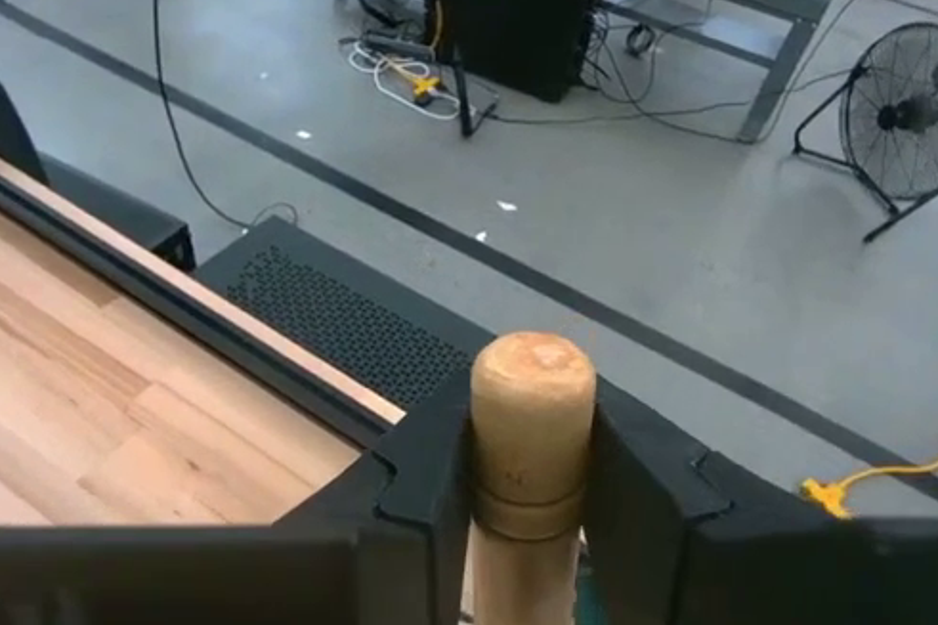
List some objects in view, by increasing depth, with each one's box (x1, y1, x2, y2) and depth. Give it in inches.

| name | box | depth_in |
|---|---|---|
| black perforated metal box | [197, 218, 493, 409] | 26.0 |
| white cable | [348, 42, 460, 120] | 96.2 |
| black cable | [581, 10, 640, 103] | 102.2 |

